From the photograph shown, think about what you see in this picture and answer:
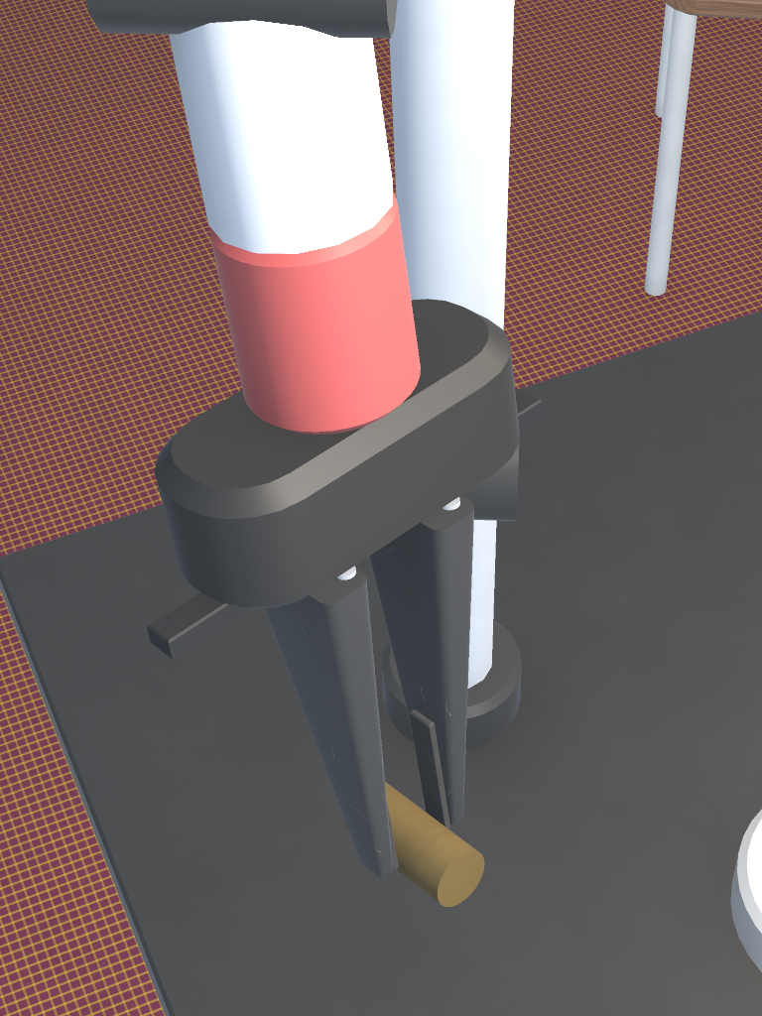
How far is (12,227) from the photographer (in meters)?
2.691

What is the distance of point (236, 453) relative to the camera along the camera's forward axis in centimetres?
44.7

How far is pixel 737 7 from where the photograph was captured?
2226 mm

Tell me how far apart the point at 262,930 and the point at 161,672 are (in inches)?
6.46

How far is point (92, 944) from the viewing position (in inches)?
76.92

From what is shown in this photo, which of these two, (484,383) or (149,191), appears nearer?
(484,383)

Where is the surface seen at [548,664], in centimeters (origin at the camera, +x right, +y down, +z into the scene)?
(8.8, 8.2, 102.9)

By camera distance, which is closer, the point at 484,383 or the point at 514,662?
the point at 484,383

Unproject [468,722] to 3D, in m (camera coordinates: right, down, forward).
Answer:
(0.043, 0.106, 0.972)

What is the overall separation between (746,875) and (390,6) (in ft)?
1.982

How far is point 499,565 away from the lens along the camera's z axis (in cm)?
107.5

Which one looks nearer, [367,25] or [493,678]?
[367,25]

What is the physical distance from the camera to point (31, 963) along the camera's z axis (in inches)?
76.41

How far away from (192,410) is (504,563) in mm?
1414

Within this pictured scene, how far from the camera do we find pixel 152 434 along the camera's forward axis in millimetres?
2423

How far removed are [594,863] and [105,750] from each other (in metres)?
0.253

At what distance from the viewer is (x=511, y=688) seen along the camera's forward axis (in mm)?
979

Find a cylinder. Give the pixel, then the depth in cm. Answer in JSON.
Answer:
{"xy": [432, 852], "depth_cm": 54.5}
